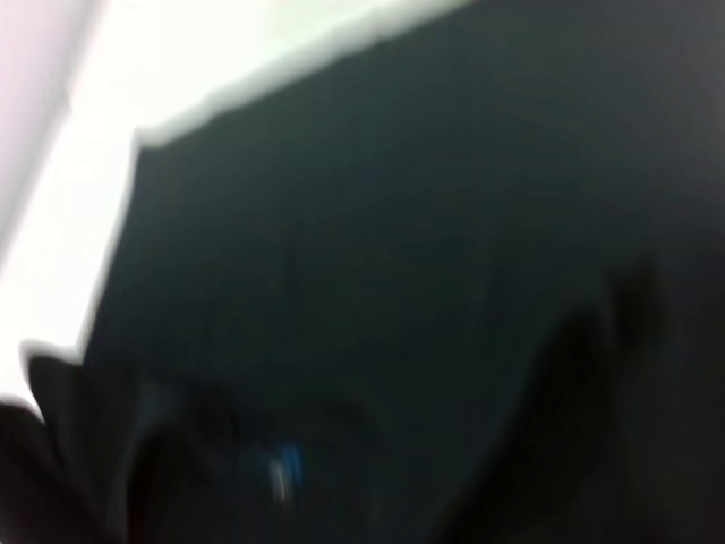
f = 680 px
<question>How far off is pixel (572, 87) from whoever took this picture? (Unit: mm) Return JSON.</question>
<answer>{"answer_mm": 374}</answer>
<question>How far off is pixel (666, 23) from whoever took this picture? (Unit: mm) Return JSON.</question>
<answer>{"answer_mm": 352}</answer>
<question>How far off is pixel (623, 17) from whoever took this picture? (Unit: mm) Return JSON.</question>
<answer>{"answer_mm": 368}</answer>
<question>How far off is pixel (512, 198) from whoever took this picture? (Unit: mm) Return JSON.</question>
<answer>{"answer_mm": 377}</answer>
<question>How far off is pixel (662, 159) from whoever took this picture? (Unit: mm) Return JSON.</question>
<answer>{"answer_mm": 333}</answer>
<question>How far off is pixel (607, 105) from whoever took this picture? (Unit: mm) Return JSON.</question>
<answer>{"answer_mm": 358}</answer>
